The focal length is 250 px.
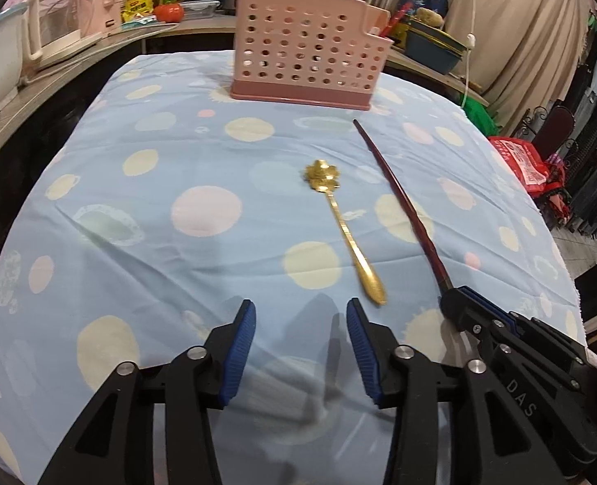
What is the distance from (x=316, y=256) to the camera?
0.156 meters

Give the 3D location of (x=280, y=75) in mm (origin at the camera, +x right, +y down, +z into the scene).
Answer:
(-22, -193, 246)

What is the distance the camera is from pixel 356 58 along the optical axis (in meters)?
0.232

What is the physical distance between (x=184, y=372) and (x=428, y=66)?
3.087 ft

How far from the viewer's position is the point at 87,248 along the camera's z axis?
0.127 metres

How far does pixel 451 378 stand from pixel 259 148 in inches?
8.24

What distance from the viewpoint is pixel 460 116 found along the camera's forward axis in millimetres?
415

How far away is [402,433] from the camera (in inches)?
1.75

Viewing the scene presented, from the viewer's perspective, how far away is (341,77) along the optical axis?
253 millimetres

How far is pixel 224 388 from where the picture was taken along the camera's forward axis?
0.067m

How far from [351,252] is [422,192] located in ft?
0.358

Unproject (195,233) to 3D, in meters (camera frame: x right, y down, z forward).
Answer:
(-0.065, -0.006, 0.150)

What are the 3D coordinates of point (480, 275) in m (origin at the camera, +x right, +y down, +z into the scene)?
(0.153, 0.028, 0.171)

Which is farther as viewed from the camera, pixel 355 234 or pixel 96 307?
pixel 355 234

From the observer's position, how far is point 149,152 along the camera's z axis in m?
0.185

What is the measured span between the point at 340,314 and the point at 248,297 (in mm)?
52

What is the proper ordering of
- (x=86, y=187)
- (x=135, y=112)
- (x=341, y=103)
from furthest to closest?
(x=341, y=103)
(x=135, y=112)
(x=86, y=187)

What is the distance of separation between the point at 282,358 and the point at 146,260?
97 millimetres

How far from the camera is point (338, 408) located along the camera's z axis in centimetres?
10.7

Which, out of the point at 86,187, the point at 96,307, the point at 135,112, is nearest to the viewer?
the point at 96,307

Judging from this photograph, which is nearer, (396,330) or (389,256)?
(396,330)

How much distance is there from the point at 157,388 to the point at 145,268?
0.086 meters

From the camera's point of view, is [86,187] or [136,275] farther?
[86,187]
